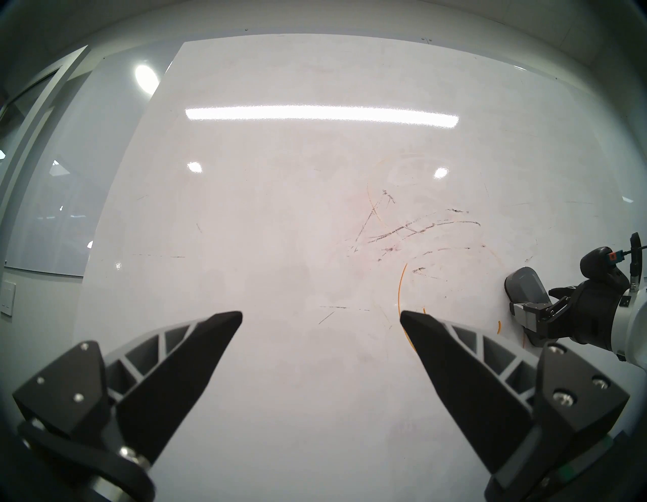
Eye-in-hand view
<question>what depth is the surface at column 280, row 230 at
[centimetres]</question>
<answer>~37.8 cm</answer>
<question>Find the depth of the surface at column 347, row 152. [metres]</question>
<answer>~0.431 m</answer>
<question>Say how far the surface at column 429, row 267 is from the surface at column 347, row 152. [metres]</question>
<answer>~0.241 m</answer>
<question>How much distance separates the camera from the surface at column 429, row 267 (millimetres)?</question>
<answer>~365 mm</answer>
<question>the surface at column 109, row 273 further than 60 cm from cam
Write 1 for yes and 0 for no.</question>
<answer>0</answer>
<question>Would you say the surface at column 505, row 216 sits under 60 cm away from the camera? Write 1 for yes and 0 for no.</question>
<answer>1</answer>
